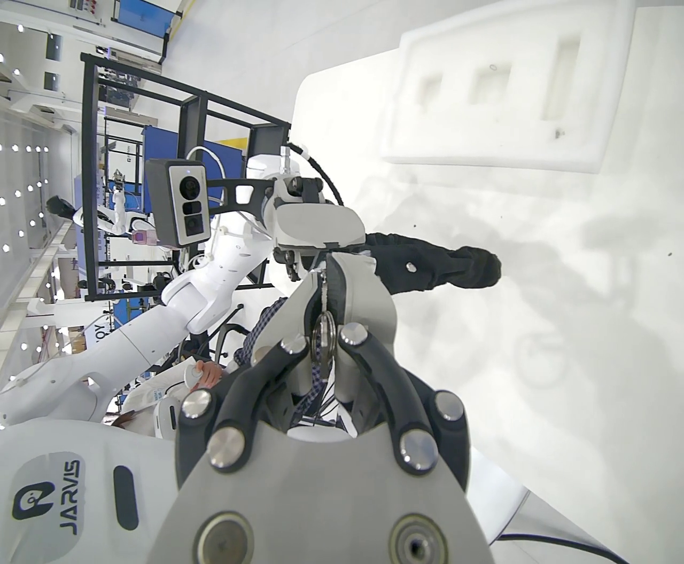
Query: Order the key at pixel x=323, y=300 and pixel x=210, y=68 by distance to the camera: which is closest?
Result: the key at pixel x=323, y=300
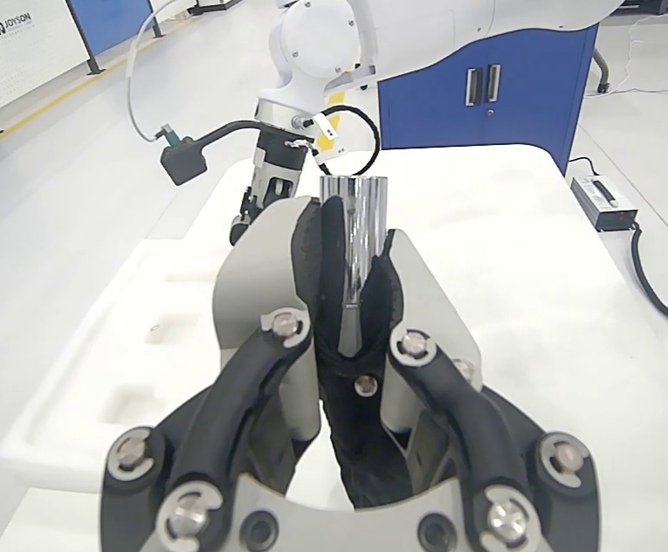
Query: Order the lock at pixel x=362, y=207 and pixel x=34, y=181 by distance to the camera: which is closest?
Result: the lock at pixel x=362, y=207
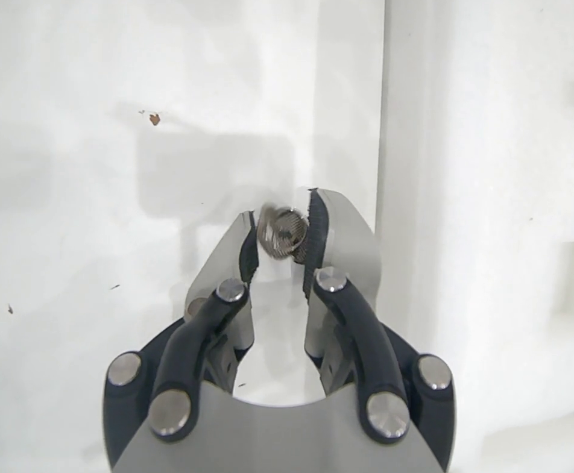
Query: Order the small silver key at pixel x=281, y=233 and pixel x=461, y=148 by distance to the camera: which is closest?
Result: pixel x=461, y=148
